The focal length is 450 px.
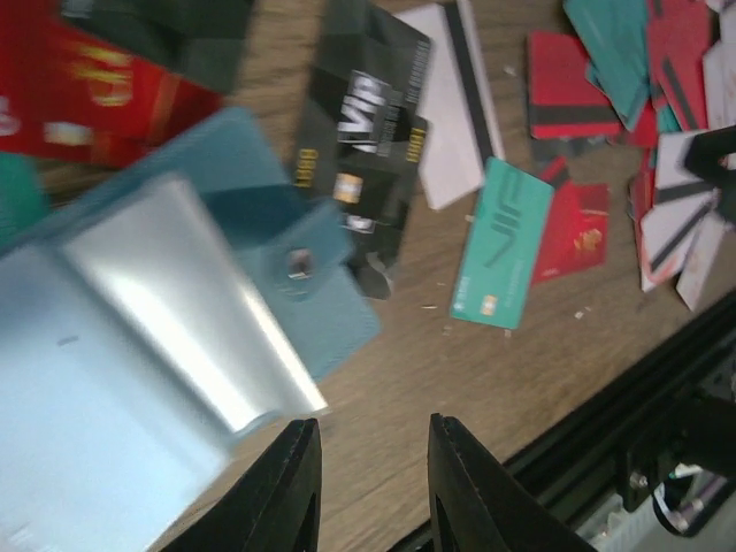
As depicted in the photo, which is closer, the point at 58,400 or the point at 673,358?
the point at 58,400

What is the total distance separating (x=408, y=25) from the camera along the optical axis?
0.635 feet

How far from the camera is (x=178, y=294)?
134 mm

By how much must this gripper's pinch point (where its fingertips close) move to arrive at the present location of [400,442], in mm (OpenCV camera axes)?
(14, 48, 136)

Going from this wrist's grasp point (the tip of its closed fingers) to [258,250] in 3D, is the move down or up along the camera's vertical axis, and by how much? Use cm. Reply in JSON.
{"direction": "up", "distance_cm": 4.5}

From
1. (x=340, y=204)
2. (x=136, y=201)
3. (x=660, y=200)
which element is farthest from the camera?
(x=660, y=200)

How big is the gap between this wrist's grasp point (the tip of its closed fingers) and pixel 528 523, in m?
0.045

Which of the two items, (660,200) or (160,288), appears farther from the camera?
(660,200)

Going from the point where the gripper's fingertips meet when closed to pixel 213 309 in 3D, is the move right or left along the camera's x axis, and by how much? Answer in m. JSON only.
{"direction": "left", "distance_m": 0.049}

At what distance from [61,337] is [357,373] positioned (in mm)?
119

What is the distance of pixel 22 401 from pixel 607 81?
0.320 m

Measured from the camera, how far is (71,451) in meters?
0.130

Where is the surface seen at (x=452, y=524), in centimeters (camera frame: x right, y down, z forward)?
(1.4, 4.2, 7.6)

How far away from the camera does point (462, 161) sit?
0.731 feet

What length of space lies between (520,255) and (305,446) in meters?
0.206

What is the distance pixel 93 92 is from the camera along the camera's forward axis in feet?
0.446

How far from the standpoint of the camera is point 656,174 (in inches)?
12.60

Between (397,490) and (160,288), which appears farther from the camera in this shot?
(397,490)

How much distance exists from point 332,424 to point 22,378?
122 millimetres

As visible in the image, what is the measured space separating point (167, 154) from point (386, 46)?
0.105 metres

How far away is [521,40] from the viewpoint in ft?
0.763

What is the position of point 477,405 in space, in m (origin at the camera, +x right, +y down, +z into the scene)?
(0.061, 0.072, 0.259)

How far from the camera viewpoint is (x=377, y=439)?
0.729 feet

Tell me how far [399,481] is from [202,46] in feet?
0.705

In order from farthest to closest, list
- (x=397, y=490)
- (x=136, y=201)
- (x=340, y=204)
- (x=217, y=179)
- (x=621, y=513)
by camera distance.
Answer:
(x=621, y=513)
(x=397, y=490)
(x=340, y=204)
(x=217, y=179)
(x=136, y=201)

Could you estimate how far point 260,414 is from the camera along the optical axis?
0.530 ft

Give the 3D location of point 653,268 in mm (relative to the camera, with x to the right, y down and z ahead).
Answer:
(214, -9, 341)
